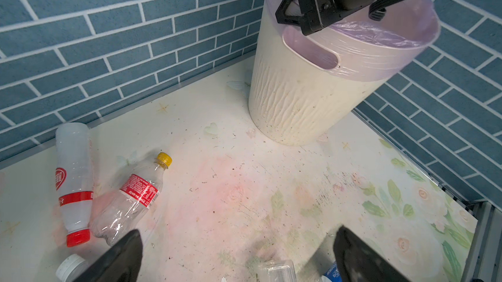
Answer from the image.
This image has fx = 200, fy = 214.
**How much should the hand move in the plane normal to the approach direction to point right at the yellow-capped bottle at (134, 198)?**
left by 0.174 m, down by 0.170 m

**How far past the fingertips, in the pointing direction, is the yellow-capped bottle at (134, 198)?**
about 0.175 m

